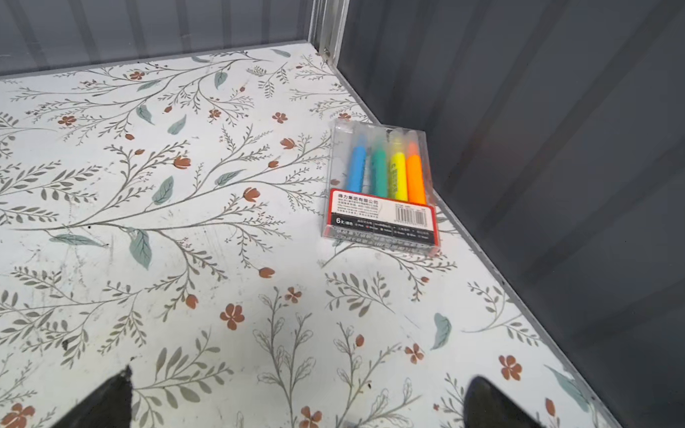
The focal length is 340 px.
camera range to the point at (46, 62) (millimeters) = 353
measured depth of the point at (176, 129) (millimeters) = 321
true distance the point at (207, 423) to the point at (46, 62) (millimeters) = 427
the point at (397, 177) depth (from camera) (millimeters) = 321
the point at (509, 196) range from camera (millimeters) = 323
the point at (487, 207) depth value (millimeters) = 346
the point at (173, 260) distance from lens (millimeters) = 243
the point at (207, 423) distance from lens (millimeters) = 193
